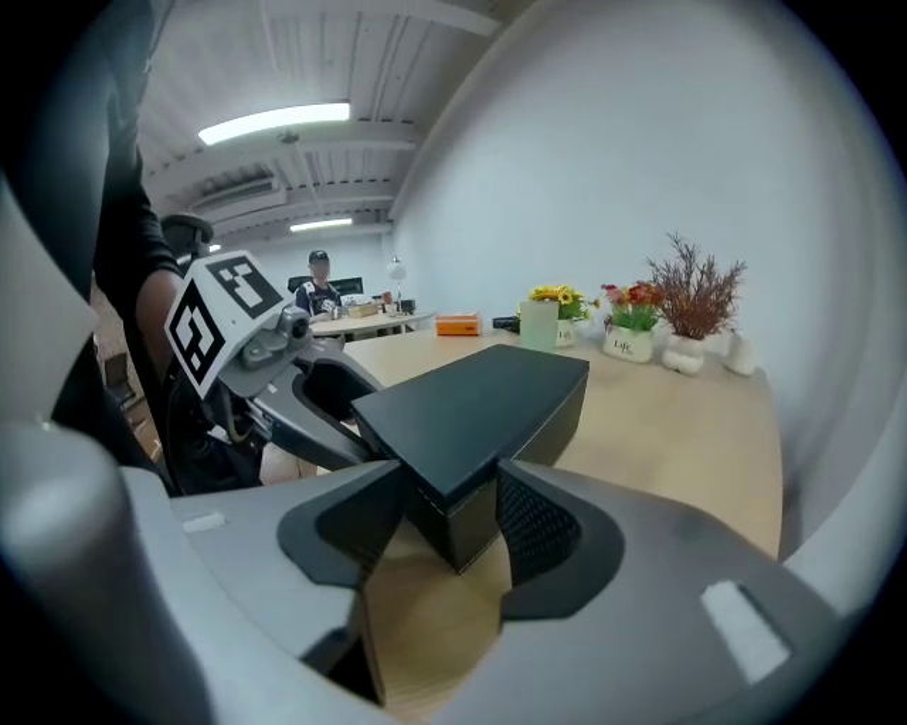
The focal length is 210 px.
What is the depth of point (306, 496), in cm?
5.4
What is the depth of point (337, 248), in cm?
392.2
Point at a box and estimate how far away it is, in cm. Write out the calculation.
Pixel: (445, 323)
Endpoints: (435, 324), (481, 324)
Apparent size = 481 - 435 = 46 px
True size ~ 15.9 cm
Distance from the camera = focal length * true size / apparent size = 210 * 15.9 / 46 = 72.6 cm
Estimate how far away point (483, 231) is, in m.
1.487
